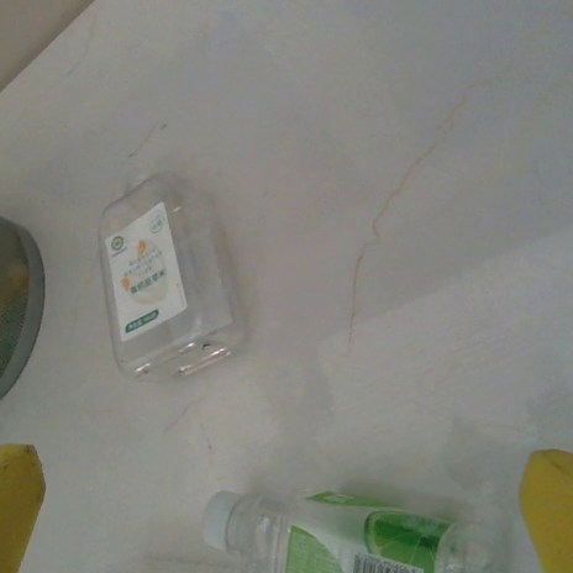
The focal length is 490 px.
Which side edge of the image does the green-labelled bottle located at [363, 543] manage to be nearer to than the flat bottle located at [163, 290], left or right?
right
If I exchange the positions of the flat bottle located at [163, 290] and the green-labelled bottle located at [363, 543], which way does the flat bottle located at [163, 290] travel in this photo, left or right?
right
